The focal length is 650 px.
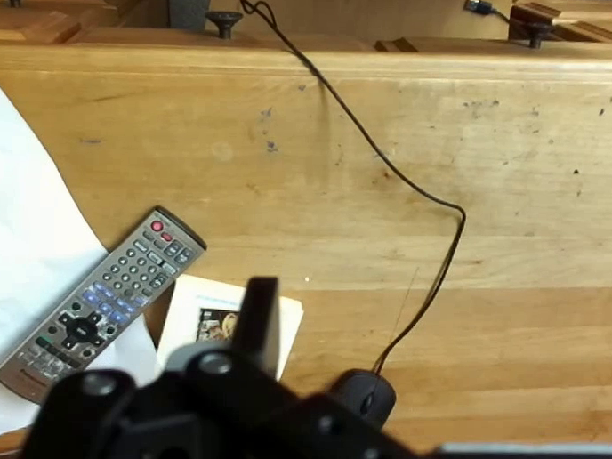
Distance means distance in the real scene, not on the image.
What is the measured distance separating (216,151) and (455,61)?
0.18 meters

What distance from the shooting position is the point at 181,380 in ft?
0.38

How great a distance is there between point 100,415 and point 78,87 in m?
0.39

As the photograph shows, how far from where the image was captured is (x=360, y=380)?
0.56 meters

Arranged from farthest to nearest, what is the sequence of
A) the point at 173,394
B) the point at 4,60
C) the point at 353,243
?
1. the point at 353,243
2. the point at 4,60
3. the point at 173,394

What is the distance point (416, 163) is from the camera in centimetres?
49.3

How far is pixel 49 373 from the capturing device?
51.9cm

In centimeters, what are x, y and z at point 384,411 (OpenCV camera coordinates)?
(6.9, 16.0, 57.1)

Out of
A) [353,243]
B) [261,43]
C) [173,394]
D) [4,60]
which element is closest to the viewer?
[173,394]

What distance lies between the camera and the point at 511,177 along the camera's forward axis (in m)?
0.51

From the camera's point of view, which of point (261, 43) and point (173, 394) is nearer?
point (173, 394)

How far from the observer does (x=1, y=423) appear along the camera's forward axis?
562 mm

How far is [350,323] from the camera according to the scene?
0.55 meters

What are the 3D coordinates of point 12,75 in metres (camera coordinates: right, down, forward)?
(-0.194, -0.102, 0.441)

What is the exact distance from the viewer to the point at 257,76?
45.5cm

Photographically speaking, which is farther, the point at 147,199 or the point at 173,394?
the point at 147,199

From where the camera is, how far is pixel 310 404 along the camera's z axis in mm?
97

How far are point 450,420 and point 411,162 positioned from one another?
263 mm

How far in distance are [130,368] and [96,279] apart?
88 mm

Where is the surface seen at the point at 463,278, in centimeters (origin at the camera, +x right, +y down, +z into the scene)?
(13.2, 4.1, 54.2)

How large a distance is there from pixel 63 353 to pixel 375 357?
255 millimetres

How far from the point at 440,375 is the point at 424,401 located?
0.03m
